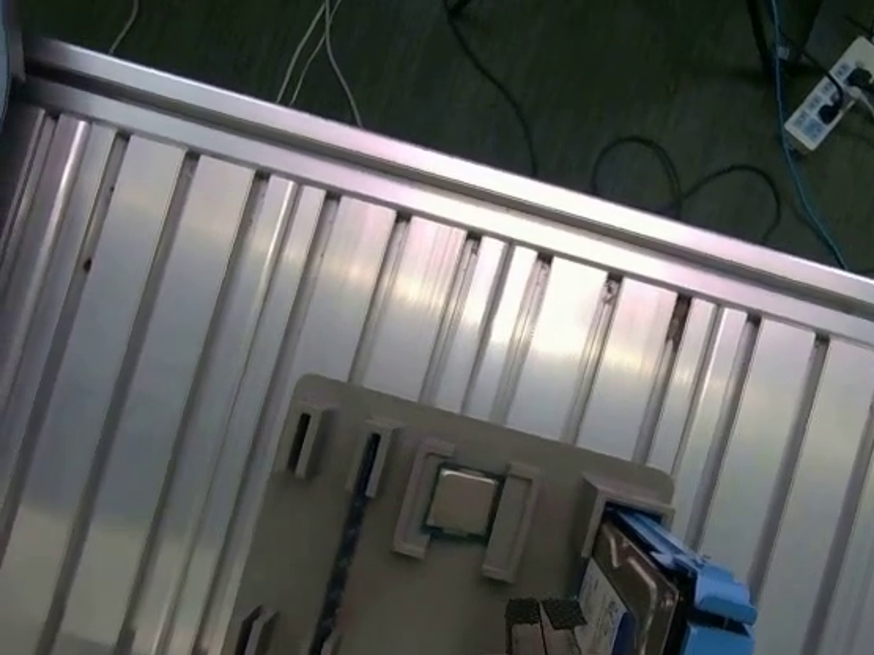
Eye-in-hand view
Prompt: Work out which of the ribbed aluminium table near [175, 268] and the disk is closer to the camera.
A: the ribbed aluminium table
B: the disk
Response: B

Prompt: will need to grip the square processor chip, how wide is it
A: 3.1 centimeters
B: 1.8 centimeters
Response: A

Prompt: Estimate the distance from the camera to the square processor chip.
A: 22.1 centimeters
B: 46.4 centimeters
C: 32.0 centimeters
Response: C

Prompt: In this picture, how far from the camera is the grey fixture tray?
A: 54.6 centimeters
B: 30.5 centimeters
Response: B

